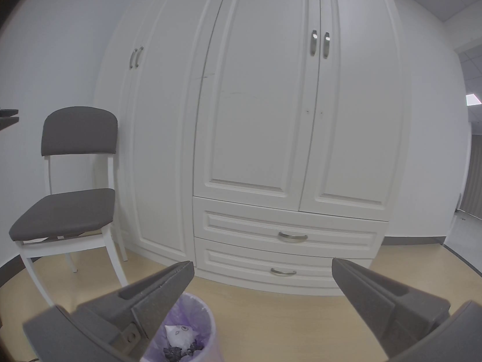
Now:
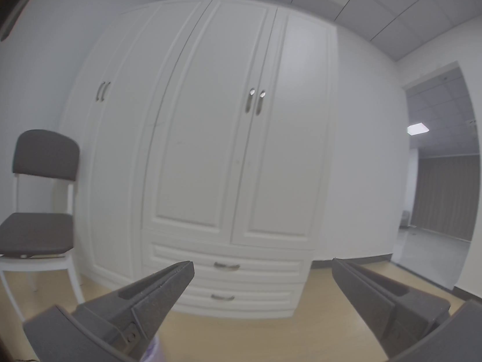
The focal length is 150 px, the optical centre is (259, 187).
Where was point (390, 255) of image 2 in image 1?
[443, 238]
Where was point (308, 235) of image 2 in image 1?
[384, 203]
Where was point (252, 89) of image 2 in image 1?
[314, 31]
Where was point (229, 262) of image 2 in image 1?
[295, 232]
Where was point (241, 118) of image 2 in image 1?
[307, 62]
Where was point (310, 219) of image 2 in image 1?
[388, 184]
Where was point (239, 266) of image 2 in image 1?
[306, 237]
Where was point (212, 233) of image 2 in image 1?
[277, 198]
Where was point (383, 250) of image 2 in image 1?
[437, 232]
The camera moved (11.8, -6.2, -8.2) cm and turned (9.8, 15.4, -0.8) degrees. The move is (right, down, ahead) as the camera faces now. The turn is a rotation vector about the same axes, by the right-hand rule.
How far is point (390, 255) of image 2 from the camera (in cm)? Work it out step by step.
Match in image 1: (443, 238)
Lens distortion: too large to triangulate
Estimated depth ≈ 150.4 cm
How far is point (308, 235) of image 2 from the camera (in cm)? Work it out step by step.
Match in image 1: (384, 203)
Lens distortion: too large to triangulate
Estimated depth ≈ 65.6 cm
